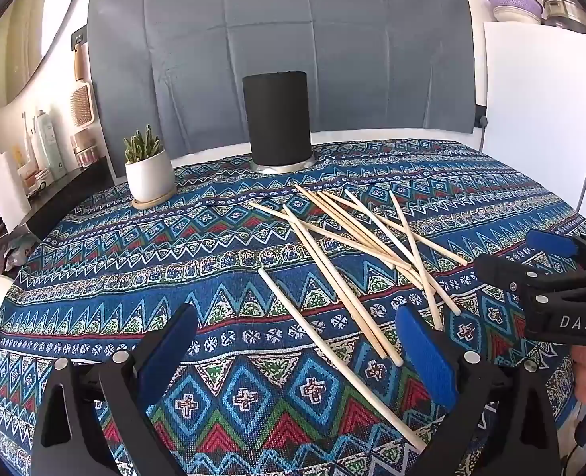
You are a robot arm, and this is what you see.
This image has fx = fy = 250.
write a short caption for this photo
thin wooden sticks lie scattered on a patterned blue tablecloth in front of a black cylinder.
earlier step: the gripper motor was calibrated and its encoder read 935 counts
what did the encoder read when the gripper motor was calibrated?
935 counts
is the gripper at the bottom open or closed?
it's open
Could you estimate how far the black cylindrical holder at [277, 118] is from the camera, in centimetres?
approx. 34.3 centimetres
Give me the range from the camera to the grey sheet at [280, 49]. (Unit: centimetres)
approx. 45.6 centimetres
Find the distance between pixel [223, 75] and the grey sheet at [280, 49]. (Unit: centimetres)
approx. 14.9 centimetres
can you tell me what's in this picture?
a gripper reaches over a table with a patterned cloth, where there are loose pale sticks, a black cylinder and a small plant in a white pot, with a grey cloth hung behind.
Can you estimate how far the white pot at [148, 168] is from the black cylindrical holder at [277, 118], in centimetres?
approx. 20.6 centimetres
